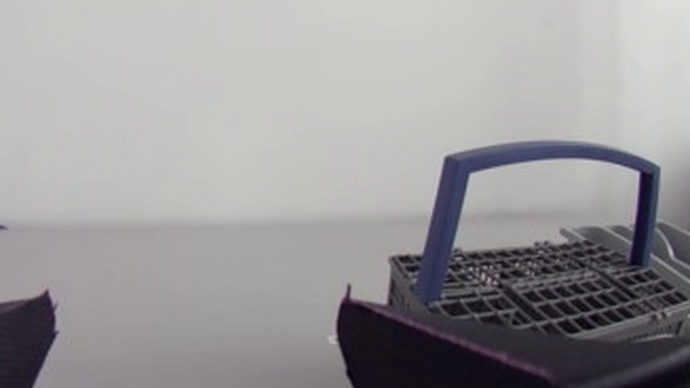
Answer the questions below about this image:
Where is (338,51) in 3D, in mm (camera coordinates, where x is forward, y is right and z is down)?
(792, -3, -240)

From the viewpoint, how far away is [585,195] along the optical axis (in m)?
1.053

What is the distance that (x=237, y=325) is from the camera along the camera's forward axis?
1.540ft

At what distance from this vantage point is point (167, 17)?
27.14 inches

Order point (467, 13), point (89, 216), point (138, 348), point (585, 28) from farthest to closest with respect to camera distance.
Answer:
point (585, 28) > point (467, 13) > point (89, 216) > point (138, 348)

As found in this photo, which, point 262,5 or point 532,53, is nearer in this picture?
point 262,5

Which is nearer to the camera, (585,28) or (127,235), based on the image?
(127,235)

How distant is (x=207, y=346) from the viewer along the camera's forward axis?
0.424 metres

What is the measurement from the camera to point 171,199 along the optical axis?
2.495 feet

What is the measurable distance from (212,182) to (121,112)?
0.628 feet

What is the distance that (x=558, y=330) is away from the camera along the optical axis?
0.257 meters

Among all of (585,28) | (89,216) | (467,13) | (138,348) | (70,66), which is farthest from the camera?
(585,28)

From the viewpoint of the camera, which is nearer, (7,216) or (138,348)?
(138,348)

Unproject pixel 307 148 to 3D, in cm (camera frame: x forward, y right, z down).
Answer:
(81.3, -6.4, -7.7)

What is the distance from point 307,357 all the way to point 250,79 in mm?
487

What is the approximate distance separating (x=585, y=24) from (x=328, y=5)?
0.623 metres

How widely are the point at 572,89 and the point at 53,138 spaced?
104.8 cm

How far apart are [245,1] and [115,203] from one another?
15.96 inches

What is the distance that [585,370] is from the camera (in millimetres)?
50

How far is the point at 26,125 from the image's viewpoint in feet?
2.141

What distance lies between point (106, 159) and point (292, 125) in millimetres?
317

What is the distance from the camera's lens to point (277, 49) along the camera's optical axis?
75.8 cm

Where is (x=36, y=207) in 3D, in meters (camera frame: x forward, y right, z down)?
(0.689, -0.517, 0.026)
